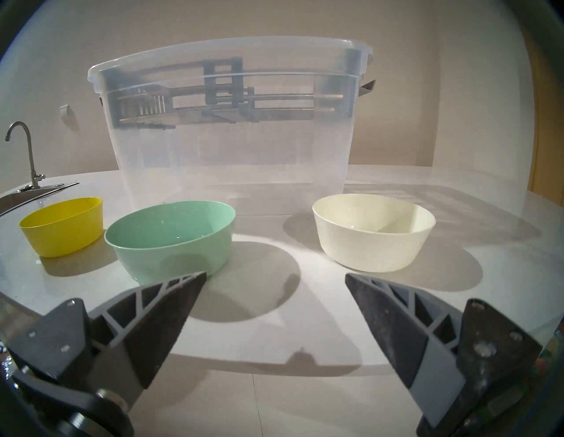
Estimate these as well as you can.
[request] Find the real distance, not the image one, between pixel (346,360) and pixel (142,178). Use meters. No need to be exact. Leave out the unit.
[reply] 0.33
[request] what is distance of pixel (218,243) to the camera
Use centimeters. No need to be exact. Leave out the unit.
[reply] 17
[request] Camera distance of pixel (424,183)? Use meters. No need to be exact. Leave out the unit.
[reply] 0.55
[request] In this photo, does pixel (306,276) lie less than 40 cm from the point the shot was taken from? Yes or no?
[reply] Yes
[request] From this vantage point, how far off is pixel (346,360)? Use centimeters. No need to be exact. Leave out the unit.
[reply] 11
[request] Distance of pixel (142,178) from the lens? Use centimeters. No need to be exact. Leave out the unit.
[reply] 30
